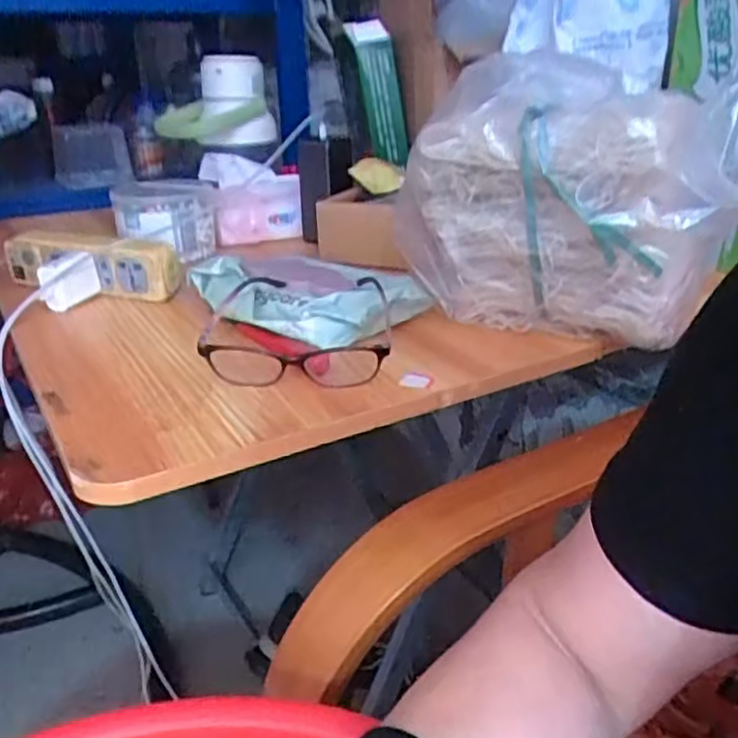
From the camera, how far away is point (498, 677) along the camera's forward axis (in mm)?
349

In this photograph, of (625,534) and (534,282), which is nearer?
(625,534)

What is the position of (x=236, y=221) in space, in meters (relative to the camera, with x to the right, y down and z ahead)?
(-0.168, -0.186, 0.907)

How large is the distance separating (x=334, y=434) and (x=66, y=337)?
1.034ft

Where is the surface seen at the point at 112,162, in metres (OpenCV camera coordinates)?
(-0.644, -0.518, 1.807)

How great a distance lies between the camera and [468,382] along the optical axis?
0.542m

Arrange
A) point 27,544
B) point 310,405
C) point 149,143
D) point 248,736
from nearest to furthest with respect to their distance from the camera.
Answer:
point 248,736 < point 310,405 < point 27,544 < point 149,143

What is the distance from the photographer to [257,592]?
1.391 meters

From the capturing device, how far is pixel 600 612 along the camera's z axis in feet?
1.138

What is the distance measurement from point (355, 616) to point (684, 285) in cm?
36.0

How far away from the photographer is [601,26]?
77.5cm

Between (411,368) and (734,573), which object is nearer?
(734,573)

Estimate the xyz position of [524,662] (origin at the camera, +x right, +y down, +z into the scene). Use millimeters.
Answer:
(77, 146, 358)

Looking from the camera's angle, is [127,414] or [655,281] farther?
[655,281]

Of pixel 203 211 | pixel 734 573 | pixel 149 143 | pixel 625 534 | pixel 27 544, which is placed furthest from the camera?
pixel 149 143

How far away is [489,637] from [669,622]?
9.2 centimetres

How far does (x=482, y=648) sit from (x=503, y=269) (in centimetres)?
34.3

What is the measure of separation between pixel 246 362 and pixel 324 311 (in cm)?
8.7

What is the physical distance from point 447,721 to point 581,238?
1.227 ft

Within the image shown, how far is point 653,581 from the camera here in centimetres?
31.2

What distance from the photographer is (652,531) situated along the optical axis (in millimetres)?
311

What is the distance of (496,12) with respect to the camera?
3.306ft

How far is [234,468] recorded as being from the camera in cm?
45.7
